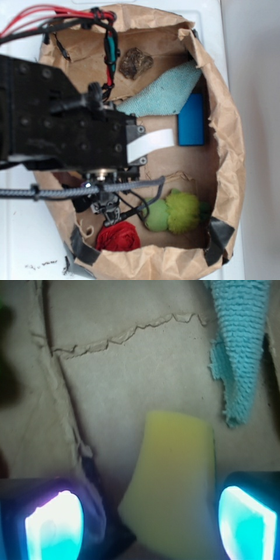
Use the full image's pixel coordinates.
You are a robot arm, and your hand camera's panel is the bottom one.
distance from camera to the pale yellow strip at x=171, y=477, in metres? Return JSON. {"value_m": 0.075}
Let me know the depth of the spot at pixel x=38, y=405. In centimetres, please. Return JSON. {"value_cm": 9.6}
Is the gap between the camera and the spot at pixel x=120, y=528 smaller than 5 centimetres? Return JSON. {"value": false}
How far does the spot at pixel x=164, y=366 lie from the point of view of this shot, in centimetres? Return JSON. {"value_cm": 10.0}
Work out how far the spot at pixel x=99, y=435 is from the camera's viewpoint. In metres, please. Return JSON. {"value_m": 0.099}
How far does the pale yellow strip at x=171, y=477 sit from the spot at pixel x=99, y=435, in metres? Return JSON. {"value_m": 0.043}
